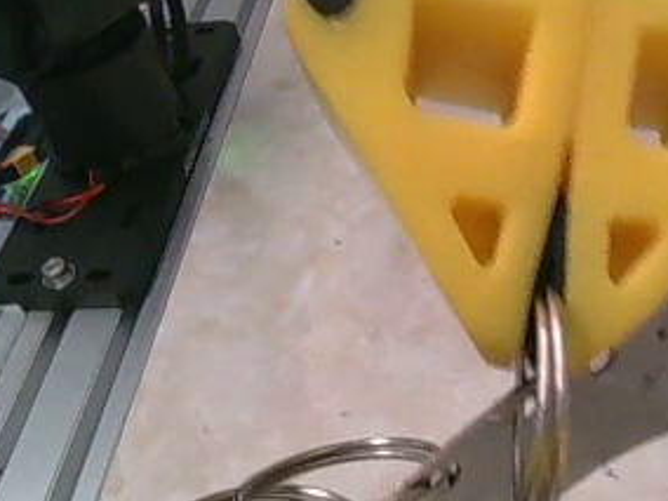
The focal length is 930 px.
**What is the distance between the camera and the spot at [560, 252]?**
8.1 cm

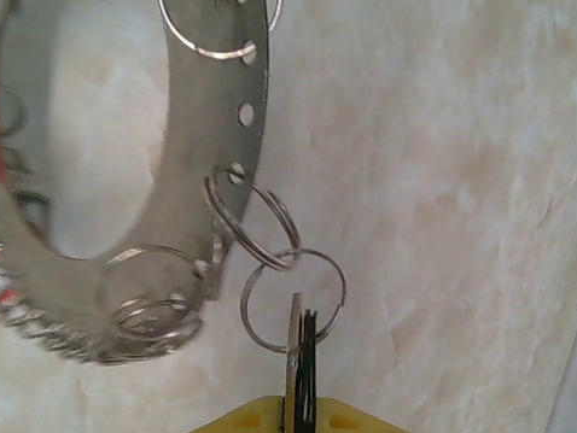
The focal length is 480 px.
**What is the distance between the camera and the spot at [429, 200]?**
31.2 cm

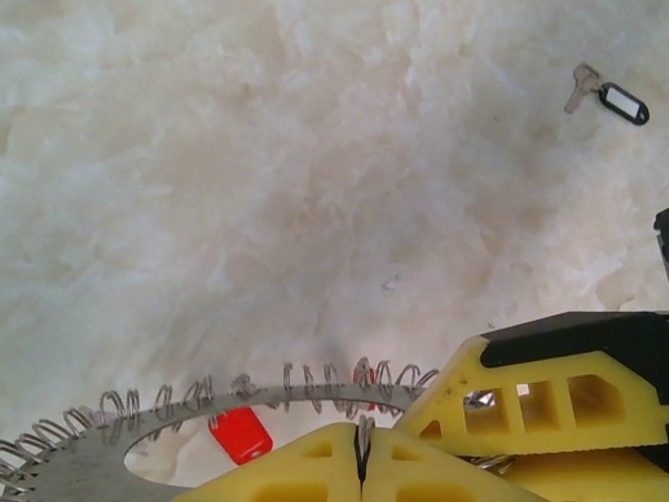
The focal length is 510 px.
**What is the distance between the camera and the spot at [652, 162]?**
38.9 cm

